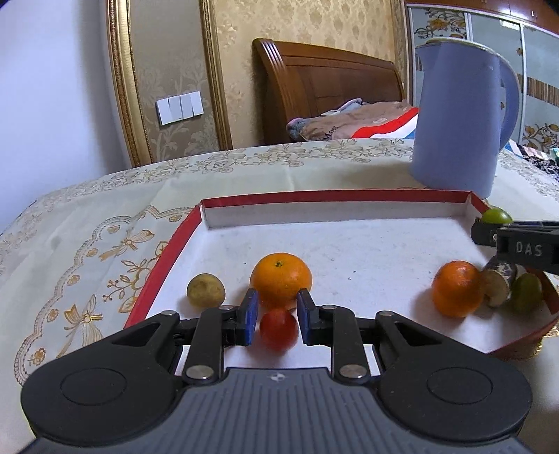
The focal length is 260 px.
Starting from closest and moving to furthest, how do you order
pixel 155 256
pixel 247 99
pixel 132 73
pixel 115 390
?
pixel 115 390 < pixel 155 256 < pixel 132 73 < pixel 247 99

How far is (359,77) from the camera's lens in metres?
1.463

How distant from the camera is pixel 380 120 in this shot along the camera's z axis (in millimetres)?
1127

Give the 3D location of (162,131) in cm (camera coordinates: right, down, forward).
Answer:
(-38.3, -33.8, 77.1)

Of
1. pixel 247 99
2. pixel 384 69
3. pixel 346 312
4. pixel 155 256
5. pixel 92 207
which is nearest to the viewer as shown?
pixel 346 312

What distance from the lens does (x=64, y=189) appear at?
1.680 ft

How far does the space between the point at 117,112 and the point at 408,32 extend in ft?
11.548

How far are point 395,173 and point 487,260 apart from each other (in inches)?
8.61

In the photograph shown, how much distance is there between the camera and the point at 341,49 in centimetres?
139.0

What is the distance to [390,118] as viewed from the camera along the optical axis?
1.183 m

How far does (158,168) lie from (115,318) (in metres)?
0.395

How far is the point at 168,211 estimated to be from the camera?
330 millimetres

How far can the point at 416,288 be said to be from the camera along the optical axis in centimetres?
18.4

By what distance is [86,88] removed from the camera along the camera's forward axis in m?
0.576

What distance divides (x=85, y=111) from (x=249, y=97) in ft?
2.236

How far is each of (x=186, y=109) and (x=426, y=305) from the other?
35.49 inches

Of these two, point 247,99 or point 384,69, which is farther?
point 384,69

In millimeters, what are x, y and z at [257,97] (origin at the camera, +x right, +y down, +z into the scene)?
(-86, -602, 1057)

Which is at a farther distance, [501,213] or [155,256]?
[155,256]

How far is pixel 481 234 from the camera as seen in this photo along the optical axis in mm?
159

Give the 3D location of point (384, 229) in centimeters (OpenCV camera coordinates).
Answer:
(10.9, -0.3, 25.1)

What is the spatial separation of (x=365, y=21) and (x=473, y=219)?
7.056 feet

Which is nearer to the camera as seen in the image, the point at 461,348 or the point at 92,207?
the point at 461,348
